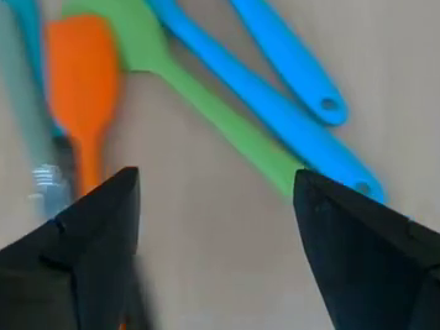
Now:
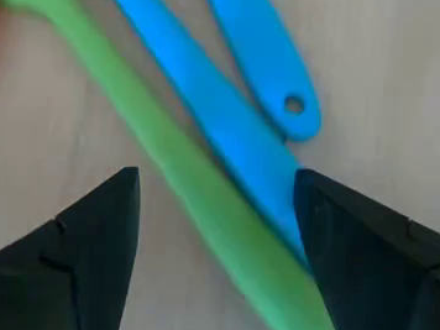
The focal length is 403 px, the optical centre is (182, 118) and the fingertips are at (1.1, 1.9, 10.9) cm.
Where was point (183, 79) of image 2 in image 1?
[253, 99]
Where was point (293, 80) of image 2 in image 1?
[325, 90]
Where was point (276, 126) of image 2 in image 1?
[318, 119]
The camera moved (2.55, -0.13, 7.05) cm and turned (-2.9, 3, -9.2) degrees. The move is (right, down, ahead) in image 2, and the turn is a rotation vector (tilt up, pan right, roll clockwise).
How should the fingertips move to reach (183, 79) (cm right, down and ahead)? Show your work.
Match in image 1: (253, 99)
Lens distortion: small
With the camera's turn undone = (253, 99) rotated by (2.9, -3, 9.2) degrees = (235, 89)
Disparity in x = 235 - 183 = 52 px
Pixels from centre = 235 - 182 = 53 px
Depth = (focal length * move right - pixels from centre * move ahead) / disparity = (403 * 2.55 - 53 * 7.05) / 52 = (1027.65 - 373.65) / 52 = 654 / 52 = 12.6 cm
Right of the camera = (x - centre x) * depth / focal length = (183 - 182) * 12.6 / 403 = 0.0 cm
Down from the camera = (y - centre y) * depth / focal length = (79 - 118) * 12.6 / 403 = -1.2 cm
Offset = (right, down, depth) - fingertips = (0.0, -1.2, 12.6) - (1.1, 1.9, 10.9) = (-1.1, -3.1, 1.7) cm
Would closing now pinch that exact spot? no
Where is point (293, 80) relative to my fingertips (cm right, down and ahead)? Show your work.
Match in image 1: (325, 90)
Lens distortion: small
With the camera's turn undone = (325, 90) rotated by (2.9, -3, 9.2) degrees = (306, 91)
Disparity in x = 306 - 293 = 13 px
Pixels from centre = 306 - 182 = 124 px
Depth = (focal length * move right - pixels from centre * move ahead) / disparity = (403 * 2.55 - 124 * 7.05) / 13 = (1027.65 - 874.2) / 13 = 153.45 / 13 = 11.8 cm
Right of the camera = (x - centre x) * depth / focal length = (293 - 182) * 11.8 / 403 = 3.3 cm
Down from the camera = (y - centre y) * depth / focal length = (80 - 118) * 11.8 / 403 = -1.1 cm
Offset = (right, down, depth) - fingertips = (3.3, -1.1, 11.8) - (1.1, 1.9, 10.9) = (2.2, -3.0, 0.9) cm
Would closing now pinch that exact spot? no
